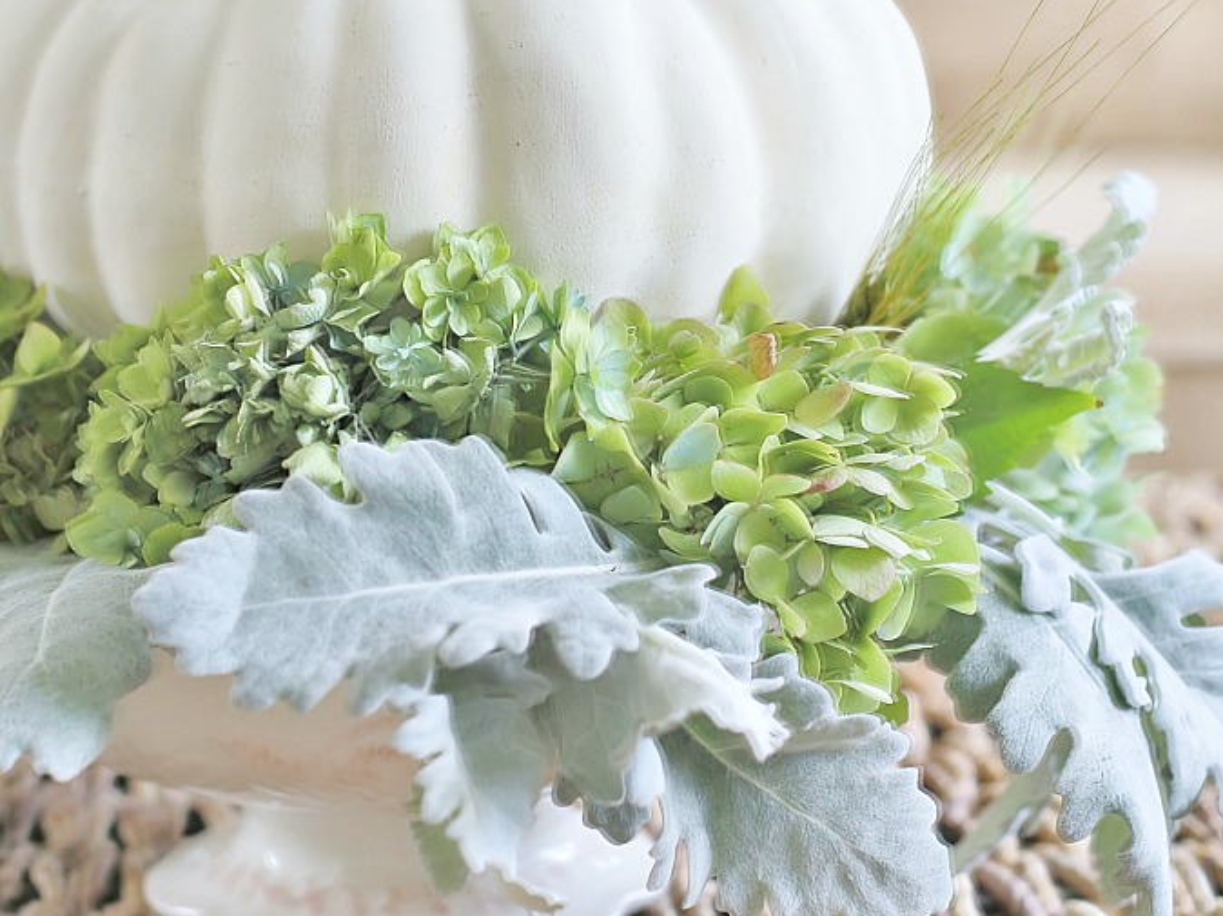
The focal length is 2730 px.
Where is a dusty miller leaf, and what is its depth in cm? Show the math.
Location: (405, 579)
Edges: (138, 601), (704, 568)
Span in pixels = √((704 − 138)² + (601 − 568)²) = 567 px
Real span ≈ 13.2 cm
Depth = focal length × real span / span in pixels = 2730 × 13.2 / 567 = 63.6 cm
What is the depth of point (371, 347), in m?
0.68
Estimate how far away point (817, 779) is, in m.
0.65
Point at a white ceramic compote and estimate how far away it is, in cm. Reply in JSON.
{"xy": [343, 846], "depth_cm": 77.3}
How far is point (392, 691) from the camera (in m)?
0.62
